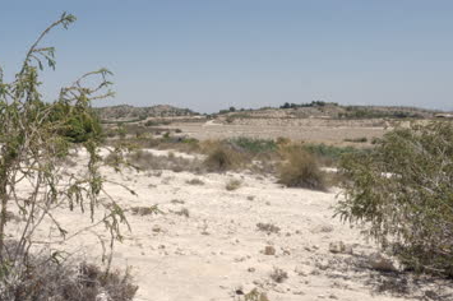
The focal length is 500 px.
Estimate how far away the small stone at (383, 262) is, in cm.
650.8
